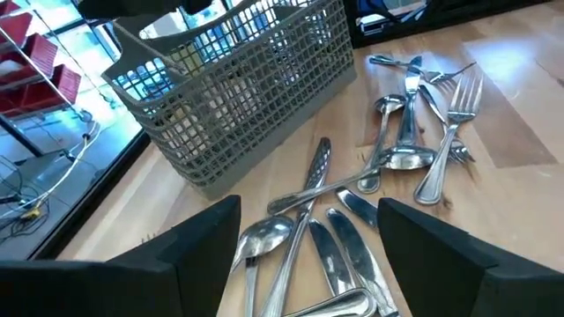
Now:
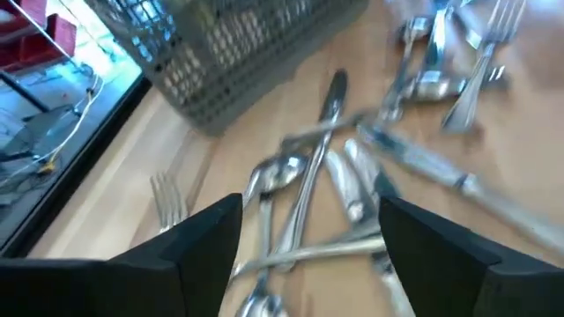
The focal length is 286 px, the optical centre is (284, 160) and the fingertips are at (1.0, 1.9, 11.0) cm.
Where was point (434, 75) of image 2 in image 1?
[406, 148]
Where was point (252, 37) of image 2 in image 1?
[248, 98]
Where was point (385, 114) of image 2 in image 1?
[364, 182]
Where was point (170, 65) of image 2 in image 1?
[170, 120]
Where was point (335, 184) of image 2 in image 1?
[317, 250]
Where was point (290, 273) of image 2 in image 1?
out of view
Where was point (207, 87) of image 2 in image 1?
[207, 149]
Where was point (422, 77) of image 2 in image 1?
[396, 150]
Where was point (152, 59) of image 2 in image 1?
[153, 114]
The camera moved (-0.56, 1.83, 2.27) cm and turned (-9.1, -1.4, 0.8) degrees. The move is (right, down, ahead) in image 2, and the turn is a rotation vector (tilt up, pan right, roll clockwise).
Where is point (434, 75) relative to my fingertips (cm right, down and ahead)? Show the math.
Same point in image 1: (406, 148)
Lens distortion: small
Without the rotation = (406, 148) rotated by (9.1, 1.4, -0.8) degrees = (416, 100)
Disparity in y = 100 - 75 = 25 px
Pixels from centre = 100 - 160 = -60 px
Depth = (focal length · move down - pixels from centre · move ahead) / disparity = (286 · 1.83 - (-60) · 2.27) / 25 = (523.38 - (-136.2)) / 25 = 659.58 / 25 = 26.4 cm
Right of the camera ≈ 13.9 cm
Down from the camera ≈ -8.0 cm
Offset = (right, down, depth) - fingertips = (13.9, -8.0, 26.4) - (1.0, 1.9, 11.0) = (12.9, -9.9, 15.4) cm
Between the fingers? no
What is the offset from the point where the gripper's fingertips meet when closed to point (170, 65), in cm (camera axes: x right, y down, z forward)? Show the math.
Same point in image 1: (170, 120)
Lens distortion: small
Without the rotation = (170, 120) rotated by (9.1, 1.4, -0.8) degrees = (173, 74)
Disparity in y = 74 - 65 = 9 px, too small to triangulate
Depth by eye ≈ 27.4 cm
Right of the camera = (x - centre x) · depth / focal length = (170 - 284) · 27.4 / 286 = -10.9 cm
Down from the camera = (y - centre y) · depth / focal length = (65 - 160) · 27.4 / 286 = -9.1 cm
Offset = (right, down, depth) - fingertips = (-10.9, -9.1, 27.4) - (1.0, 1.9, 11.0) = (-11.9, -11.0, 16.4) cm
Between the fingers? no
